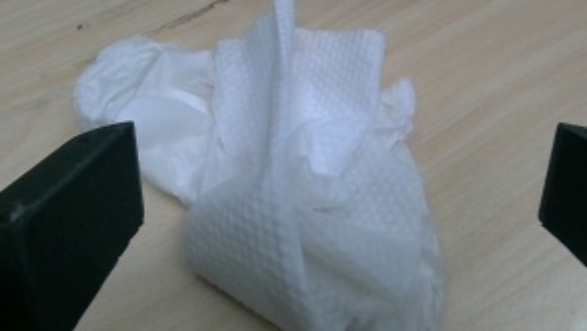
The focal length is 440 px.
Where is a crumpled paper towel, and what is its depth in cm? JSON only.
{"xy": [309, 191], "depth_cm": 14.1}
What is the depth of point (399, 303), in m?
0.144
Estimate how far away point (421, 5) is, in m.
0.225
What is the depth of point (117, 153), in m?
0.083
